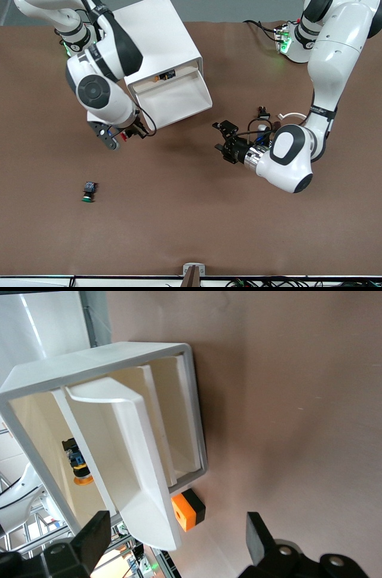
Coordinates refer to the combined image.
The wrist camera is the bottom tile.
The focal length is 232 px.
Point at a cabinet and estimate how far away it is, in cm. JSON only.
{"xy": [155, 452], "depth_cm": 26.7}
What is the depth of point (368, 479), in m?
0.232
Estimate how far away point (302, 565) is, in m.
0.100
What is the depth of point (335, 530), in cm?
28.8
